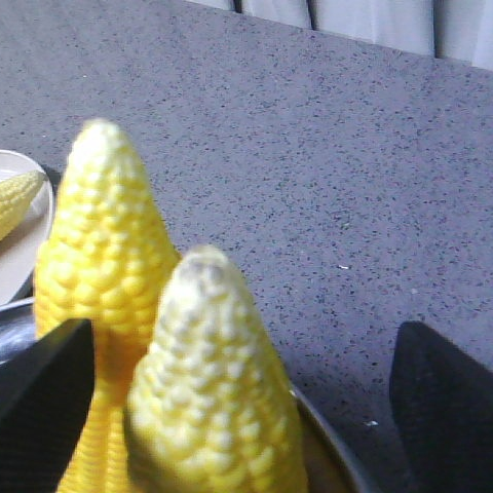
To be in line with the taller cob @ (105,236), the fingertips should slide 31 mm left.
